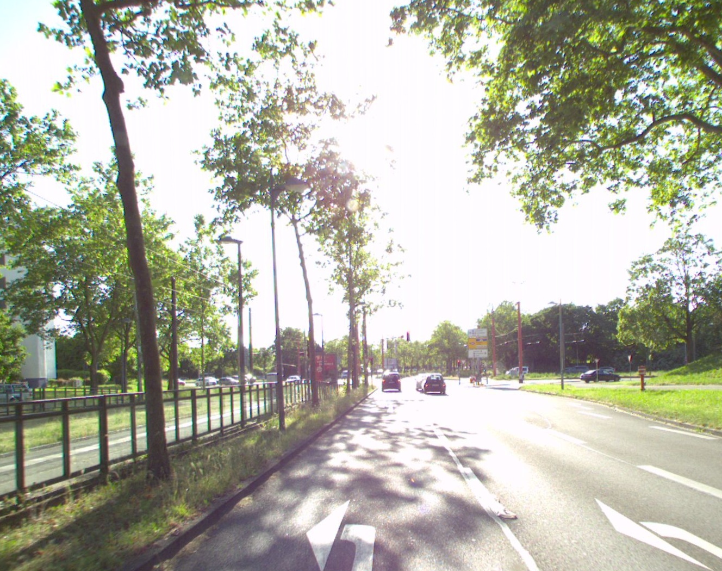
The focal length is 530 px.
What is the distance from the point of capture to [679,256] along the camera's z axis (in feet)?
144

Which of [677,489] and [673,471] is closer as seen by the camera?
[677,489]

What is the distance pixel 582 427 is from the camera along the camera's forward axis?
13939mm

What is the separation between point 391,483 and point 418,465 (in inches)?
63.8

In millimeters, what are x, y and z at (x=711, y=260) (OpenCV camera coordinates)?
(27162, -1889, 40027)

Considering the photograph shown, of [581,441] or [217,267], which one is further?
[217,267]

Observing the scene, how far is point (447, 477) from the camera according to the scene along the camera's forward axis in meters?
7.40

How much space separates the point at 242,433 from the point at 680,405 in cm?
1434

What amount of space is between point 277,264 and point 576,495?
30.2 feet

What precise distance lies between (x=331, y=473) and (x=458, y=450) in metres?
3.40

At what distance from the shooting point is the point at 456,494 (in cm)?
635

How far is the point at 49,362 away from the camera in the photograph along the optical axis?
3027 inches

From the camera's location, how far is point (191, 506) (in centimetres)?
529

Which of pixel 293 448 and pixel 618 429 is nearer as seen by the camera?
pixel 293 448

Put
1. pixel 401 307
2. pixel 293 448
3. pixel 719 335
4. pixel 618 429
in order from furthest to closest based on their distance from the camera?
pixel 401 307 → pixel 719 335 → pixel 618 429 → pixel 293 448

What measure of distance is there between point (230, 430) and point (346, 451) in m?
2.55

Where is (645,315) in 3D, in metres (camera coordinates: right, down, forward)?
(22.65, 2.33, 40.80)

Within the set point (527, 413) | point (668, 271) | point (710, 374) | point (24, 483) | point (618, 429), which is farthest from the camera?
point (668, 271)

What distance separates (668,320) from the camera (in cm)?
4288

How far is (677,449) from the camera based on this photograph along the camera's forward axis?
9.65m

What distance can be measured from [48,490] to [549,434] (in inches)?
426

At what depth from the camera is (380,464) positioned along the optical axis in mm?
8630

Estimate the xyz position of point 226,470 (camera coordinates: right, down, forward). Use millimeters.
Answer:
(-1715, 2339, 6587)
